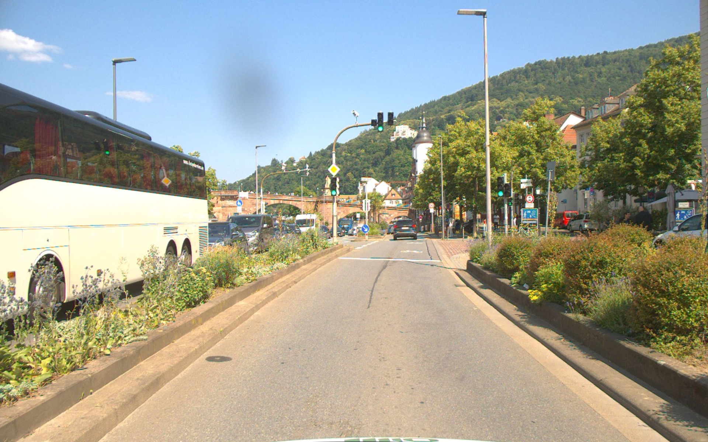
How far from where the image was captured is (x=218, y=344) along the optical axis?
697cm

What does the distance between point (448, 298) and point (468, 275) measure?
148 inches

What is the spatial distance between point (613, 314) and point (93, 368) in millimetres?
5279

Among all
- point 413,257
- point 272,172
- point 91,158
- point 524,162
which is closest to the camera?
point 91,158

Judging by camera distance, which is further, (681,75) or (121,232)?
(681,75)

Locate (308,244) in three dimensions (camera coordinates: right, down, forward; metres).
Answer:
(-1.76, 0.89, 20.50)

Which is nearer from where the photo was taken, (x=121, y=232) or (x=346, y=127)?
(x=121, y=232)

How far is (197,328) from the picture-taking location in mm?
7270

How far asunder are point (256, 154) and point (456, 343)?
40454mm

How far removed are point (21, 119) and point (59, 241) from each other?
5.96ft

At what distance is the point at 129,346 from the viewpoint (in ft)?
19.2

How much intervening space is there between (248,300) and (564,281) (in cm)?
501

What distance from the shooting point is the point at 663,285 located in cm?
564

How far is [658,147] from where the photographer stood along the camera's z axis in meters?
37.8

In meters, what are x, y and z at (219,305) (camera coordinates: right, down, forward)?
(-1.96, 1.18, 8.35)

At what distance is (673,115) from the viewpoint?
3670 centimetres

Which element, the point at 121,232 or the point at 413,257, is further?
the point at 413,257

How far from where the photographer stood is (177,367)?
5.63 metres

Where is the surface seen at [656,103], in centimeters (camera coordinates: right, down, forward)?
(2011, -734, 4031)

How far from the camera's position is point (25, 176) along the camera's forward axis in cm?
872

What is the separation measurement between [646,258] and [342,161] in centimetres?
2174

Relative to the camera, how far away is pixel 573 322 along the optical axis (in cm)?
751

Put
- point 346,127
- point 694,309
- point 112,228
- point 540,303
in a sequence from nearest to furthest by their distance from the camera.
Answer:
point 694,309 < point 540,303 < point 112,228 < point 346,127
